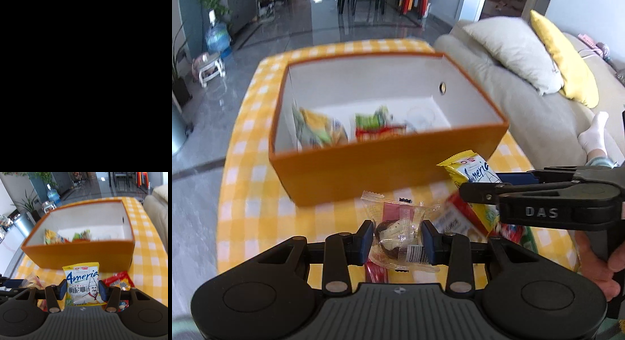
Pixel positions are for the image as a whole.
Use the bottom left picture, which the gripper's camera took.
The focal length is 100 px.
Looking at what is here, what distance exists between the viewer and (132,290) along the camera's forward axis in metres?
0.083

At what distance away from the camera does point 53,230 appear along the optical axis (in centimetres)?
40.8

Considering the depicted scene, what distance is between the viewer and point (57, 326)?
3.9cm

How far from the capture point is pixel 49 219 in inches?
14.71

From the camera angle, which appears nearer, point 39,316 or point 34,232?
point 39,316

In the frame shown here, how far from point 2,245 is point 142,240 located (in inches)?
61.75

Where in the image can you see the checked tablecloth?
(149, 252)

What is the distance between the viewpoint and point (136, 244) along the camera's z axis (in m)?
0.283

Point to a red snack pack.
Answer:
[121,282]

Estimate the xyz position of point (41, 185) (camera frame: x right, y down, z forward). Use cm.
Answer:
(-112.0, -187.6, 187.9)

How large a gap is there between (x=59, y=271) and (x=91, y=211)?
0.242 metres

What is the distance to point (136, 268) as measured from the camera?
233mm

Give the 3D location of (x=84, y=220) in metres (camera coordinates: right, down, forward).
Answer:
(0.002, -0.143, 0.378)

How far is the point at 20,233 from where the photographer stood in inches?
52.42

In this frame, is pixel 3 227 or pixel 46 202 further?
pixel 46 202

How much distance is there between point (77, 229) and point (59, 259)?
0.208 metres

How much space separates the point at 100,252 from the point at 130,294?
0.122 metres

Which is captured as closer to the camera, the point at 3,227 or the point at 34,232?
the point at 34,232

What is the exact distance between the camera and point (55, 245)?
20.1 centimetres
